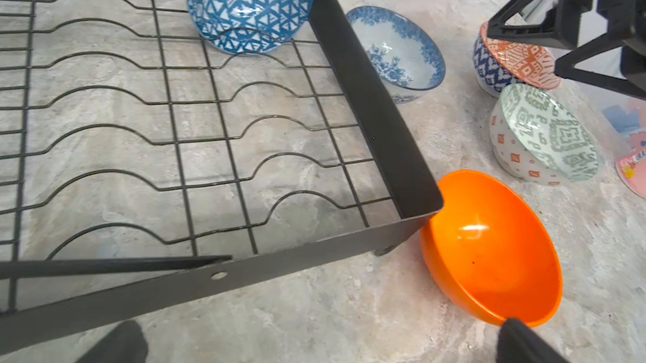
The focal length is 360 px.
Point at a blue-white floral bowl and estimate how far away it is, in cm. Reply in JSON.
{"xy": [403, 52], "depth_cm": 42.4}
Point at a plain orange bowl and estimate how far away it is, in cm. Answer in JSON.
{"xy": [489, 253], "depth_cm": 30.8}
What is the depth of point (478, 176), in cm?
30.8
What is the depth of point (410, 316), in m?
0.276
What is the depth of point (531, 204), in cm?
39.6
